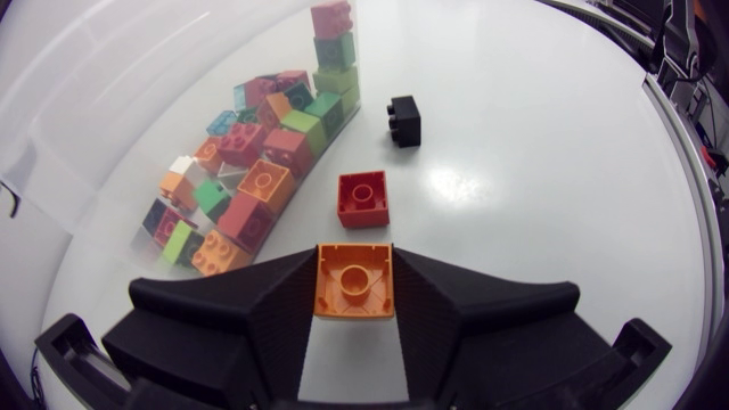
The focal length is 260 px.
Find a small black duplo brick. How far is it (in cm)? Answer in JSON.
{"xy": [406, 120], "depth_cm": 18.9}
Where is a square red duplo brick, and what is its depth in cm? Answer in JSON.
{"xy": [363, 198], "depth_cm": 17.4}
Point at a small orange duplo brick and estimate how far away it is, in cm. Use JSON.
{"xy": [354, 280], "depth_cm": 9.9}
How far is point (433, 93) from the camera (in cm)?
25.4
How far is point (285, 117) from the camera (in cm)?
16.0
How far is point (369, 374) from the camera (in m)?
0.116
